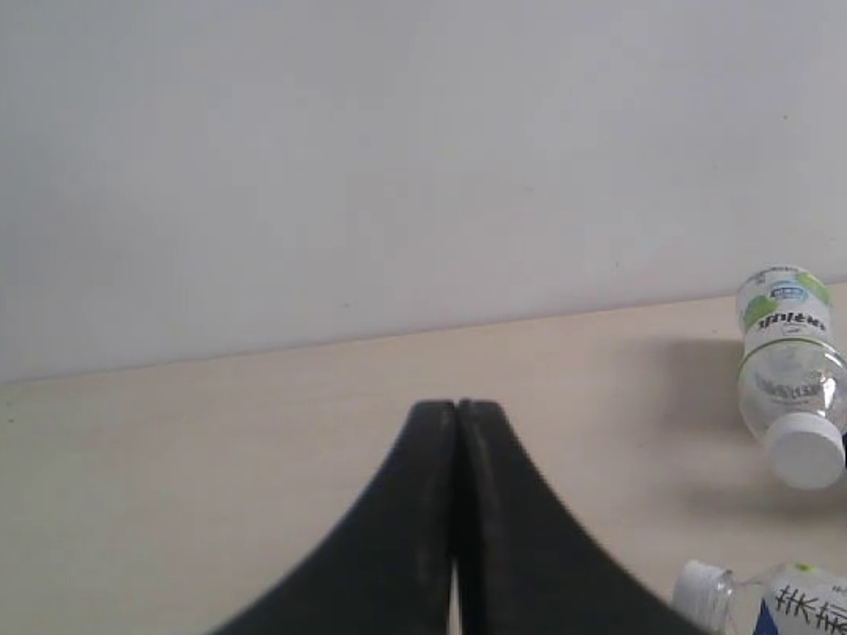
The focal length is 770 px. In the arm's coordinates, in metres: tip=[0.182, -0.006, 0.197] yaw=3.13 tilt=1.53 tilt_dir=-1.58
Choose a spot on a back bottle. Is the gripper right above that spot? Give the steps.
Back bottle: pixel (791, 365)
Where the gripper would land: below the image
Offset right in the image ≈ 0.181 m
Offset up in the image ≈ 0.301 m
Image right, in the arm's axes = (cos(yaw), sin(yaw)) = (cos(3.13), sin(3.13)) = (-1.000, 0.012)
Image up, in the arm's axes = (-sin(yaw), cos(yaw)) = (-0.012, -1.000)
Move = offset right · image right + offset up · image up = 0.181 · (-1.000, 0.012) + 0.301 · (-0.012, -1.000) = (-0.185, -0.299) m
Goal = tip + move = (0.182, -0.006) + (-0.185, -0.299) = (-0.003, -0.305) m
Length of the move = √((-0.185)² + (-0.299)²) = 0.352 m
Lined up (within 0.02 m)? 0.352 ≥ 0.02, so no
